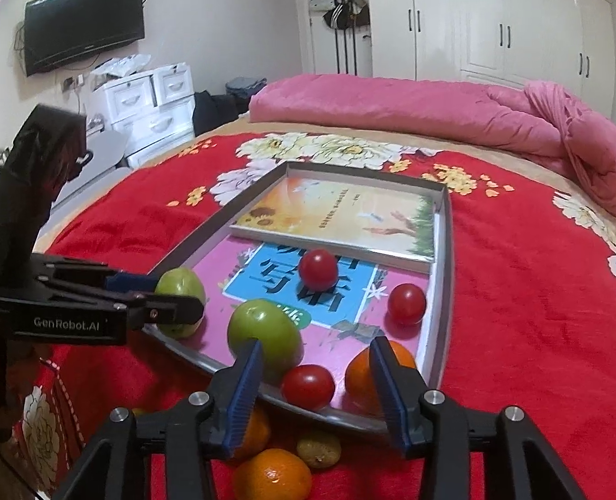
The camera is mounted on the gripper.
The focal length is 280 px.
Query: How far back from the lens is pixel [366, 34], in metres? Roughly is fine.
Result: I'd say 2.39 m.
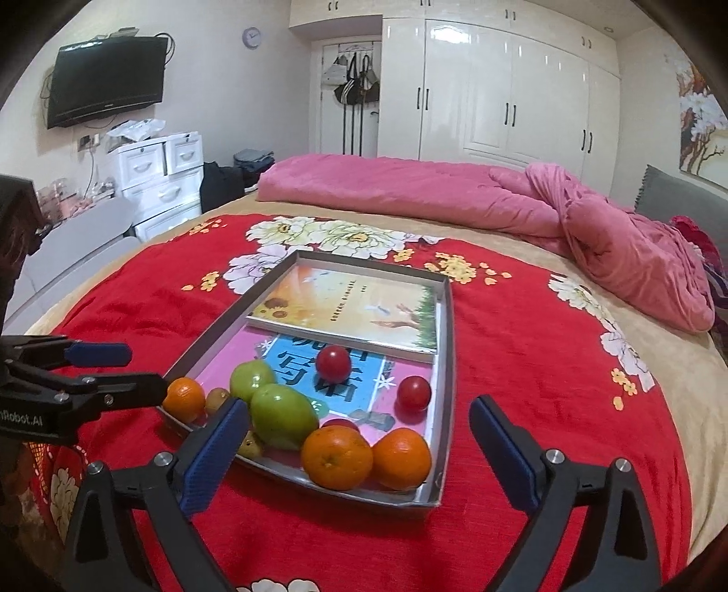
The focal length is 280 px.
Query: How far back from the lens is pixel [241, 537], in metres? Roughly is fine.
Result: I'd say 0.13 m.
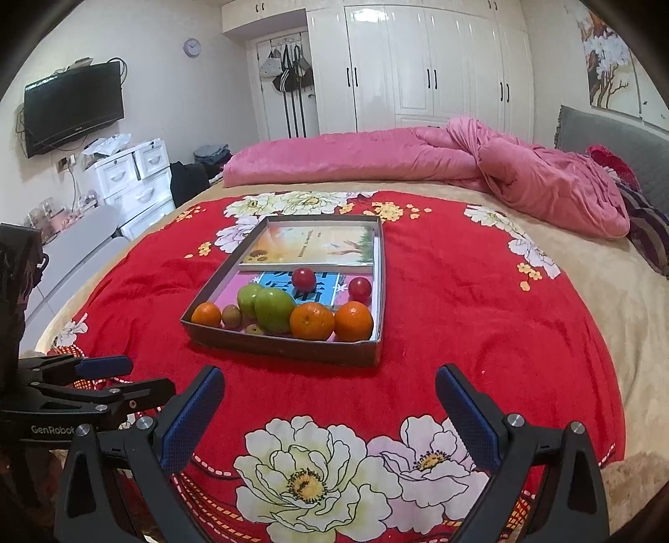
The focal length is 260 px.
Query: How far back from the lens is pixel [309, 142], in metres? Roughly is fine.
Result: I'd say 0.86 m.
